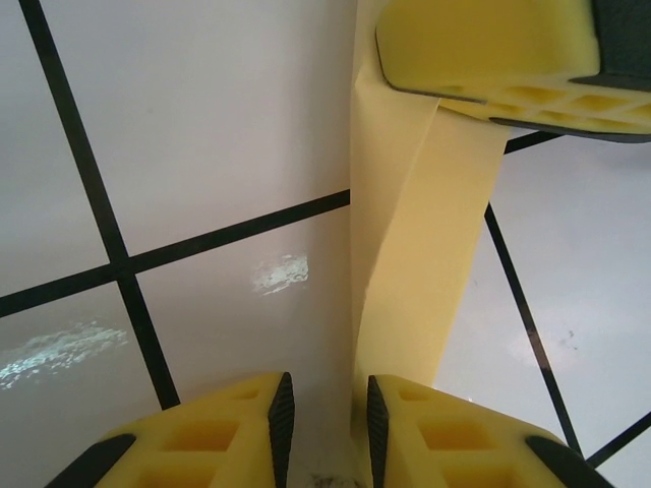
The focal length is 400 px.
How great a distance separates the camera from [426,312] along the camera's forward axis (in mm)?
109

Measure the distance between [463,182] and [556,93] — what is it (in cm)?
4.3

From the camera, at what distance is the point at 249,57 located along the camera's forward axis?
0.342 ft

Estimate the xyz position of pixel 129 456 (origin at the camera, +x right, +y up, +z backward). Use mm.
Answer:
(-29, -32, -60)

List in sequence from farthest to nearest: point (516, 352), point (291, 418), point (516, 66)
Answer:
point (516, 352) > point (291, 418) > point (516, 66)

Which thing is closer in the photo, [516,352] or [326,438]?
[326,438]

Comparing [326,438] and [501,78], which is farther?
[326,438]

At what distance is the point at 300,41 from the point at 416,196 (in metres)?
0.053

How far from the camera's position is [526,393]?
0.117 metres

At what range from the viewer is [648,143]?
0.150 m

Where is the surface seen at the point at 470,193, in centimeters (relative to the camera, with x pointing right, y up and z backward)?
(4.3, 1.5, -11.7)

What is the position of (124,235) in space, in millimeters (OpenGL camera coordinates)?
(-44, 2, -89)

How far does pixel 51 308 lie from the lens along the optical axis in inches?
3.27

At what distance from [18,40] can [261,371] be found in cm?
9.2

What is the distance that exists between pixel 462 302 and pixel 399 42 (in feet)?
0.232

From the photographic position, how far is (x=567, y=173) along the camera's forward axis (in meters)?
0.134

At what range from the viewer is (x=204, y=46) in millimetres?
101

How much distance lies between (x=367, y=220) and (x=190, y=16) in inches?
2.68

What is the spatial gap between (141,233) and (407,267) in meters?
0.067

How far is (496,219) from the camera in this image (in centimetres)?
12.2

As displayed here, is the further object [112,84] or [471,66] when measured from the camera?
[112,84]

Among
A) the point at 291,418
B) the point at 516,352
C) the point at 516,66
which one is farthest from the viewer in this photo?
the point at 516,352

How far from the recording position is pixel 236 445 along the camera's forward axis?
63mm
